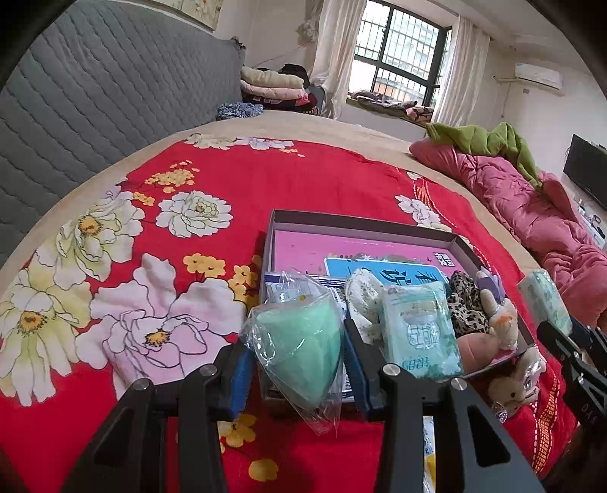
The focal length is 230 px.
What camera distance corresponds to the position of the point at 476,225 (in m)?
0.450

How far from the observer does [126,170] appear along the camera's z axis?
360mm

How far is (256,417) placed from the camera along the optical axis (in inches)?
4.58

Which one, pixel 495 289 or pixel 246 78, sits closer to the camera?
pixel 495 289

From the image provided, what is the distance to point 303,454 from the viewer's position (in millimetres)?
108

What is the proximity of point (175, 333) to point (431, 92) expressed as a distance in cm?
402.8

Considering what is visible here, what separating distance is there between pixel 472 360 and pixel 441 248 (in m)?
0.230

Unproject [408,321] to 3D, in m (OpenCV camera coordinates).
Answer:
(0.072, 0.037, 0.140)

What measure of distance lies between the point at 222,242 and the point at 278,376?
18.6 cm

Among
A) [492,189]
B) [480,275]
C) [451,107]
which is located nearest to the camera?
[480,275]

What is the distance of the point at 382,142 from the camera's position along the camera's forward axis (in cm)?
107.2

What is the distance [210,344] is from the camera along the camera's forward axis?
15.4cm

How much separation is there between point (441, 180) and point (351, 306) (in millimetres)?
854

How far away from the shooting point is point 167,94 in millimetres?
542

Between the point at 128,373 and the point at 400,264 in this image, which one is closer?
the point at 128,373

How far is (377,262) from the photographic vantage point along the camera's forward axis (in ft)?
0.898

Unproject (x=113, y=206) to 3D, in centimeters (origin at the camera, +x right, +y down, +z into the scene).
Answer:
(-26.0, -8.1, 23.7)

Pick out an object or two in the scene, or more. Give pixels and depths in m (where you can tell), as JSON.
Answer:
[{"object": "small plush", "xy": [501, 319]}, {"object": "clear bag", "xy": [300, 353]}, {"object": "grey quilted headboard", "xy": [95, 106]}, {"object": "tissue pack", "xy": [417, 334], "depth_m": 0.134}, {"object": "flat packet", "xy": [429, 440]}, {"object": "shallow box", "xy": [364, 226], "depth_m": 0.302}]
